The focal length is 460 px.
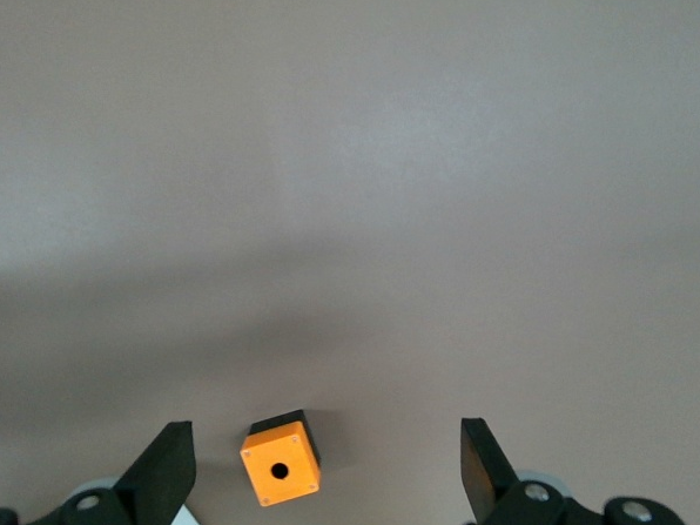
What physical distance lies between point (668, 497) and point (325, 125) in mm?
670

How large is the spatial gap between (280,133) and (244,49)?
3.94 inches

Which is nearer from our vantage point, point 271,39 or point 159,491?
point 159,491

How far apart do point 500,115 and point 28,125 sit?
0.550 metres

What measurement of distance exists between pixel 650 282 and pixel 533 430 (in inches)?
9.43

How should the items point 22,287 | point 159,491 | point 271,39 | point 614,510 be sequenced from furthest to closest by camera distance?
point 22,287, point 271,39, point 159,491, point 614,510

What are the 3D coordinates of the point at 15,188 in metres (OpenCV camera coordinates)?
(-0.396, -0.088, 0.540)

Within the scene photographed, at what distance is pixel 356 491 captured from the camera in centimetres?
60.5

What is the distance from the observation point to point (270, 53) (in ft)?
1.693

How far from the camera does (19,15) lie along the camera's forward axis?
51.1cm

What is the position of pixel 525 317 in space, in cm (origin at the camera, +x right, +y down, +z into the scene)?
(22.1, 6.9, 56.6)

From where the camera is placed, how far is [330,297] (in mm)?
561

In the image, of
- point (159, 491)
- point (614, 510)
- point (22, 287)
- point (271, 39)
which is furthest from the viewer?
point (22, 287)

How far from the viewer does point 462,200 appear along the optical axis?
542mm

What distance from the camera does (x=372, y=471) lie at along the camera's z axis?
60.0cm

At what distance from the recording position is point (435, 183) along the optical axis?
1.769 ft

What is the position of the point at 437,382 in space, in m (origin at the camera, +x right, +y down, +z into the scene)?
(0.112, 0.153, 0.580)

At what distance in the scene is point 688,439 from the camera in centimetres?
59.3

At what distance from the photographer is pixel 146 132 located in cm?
53.0

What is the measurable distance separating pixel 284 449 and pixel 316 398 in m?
0.076

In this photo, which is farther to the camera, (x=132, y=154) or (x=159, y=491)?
(x=132, y=154)

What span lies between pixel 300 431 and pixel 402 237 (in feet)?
0.857

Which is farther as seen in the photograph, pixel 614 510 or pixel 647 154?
pixel 647 154
